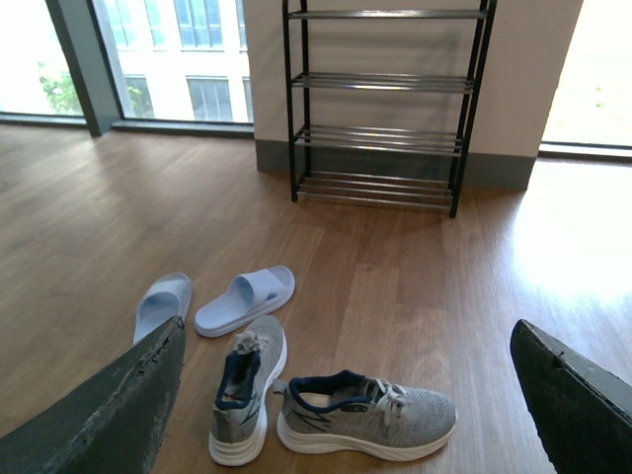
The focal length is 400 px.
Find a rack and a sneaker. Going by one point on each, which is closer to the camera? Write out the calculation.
Rack: at (425, 195), depth ≈ 126.4 cm
Sneaker: at (255, 360), depth ≈ 59.0 cm
Comparison: 59.0 < 126.4
Closer: sneaker
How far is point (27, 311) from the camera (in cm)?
84.2
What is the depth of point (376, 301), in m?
0.847
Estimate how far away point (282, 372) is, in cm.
70.0
